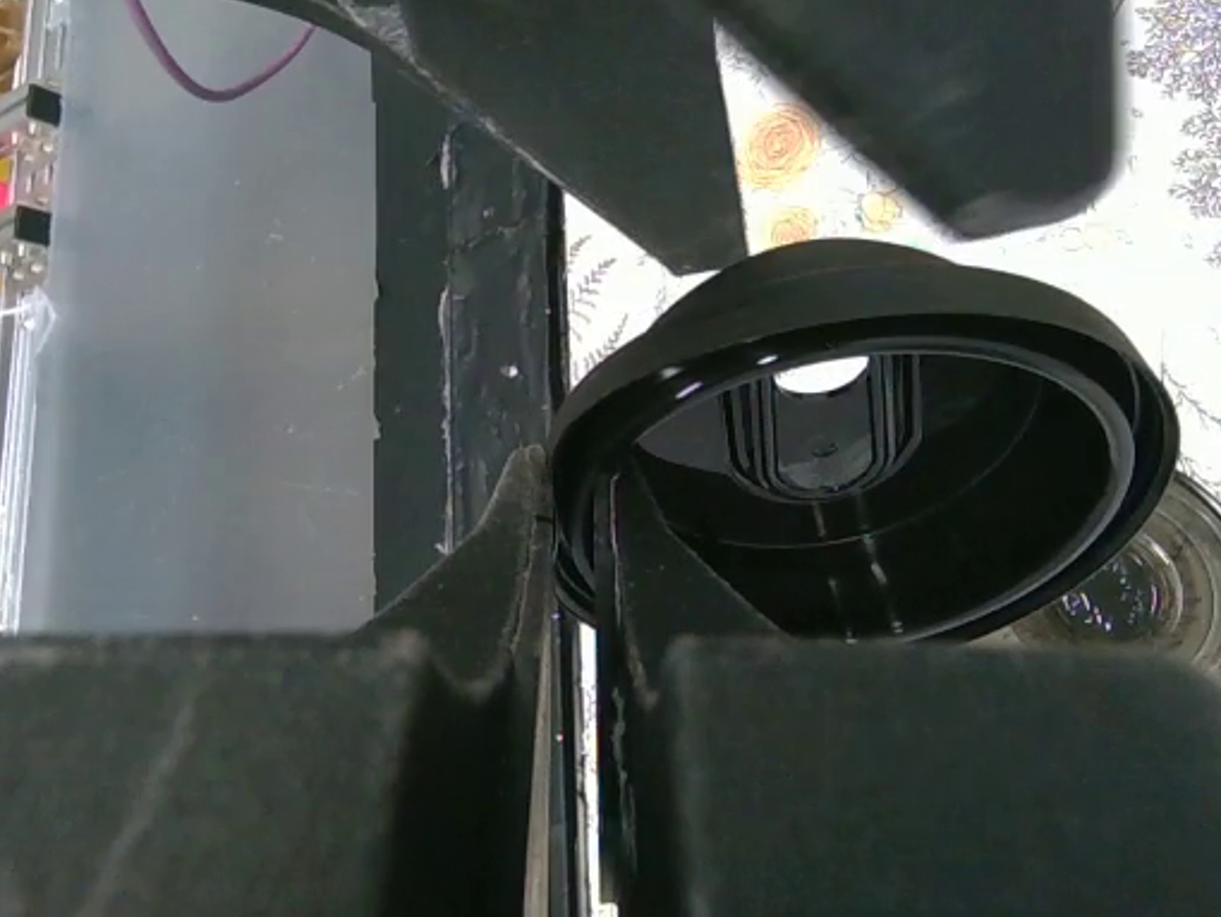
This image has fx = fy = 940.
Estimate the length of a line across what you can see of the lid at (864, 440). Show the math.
True span ~ 9.2 cm
Endpoints: (557, 415), (1171, 465)
Span in pixels = sqrt((1171 - 557)**2 + (465 - 415)**2) = 616 px
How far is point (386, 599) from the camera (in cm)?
49.8
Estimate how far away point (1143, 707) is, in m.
0.033
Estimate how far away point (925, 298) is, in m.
0.117
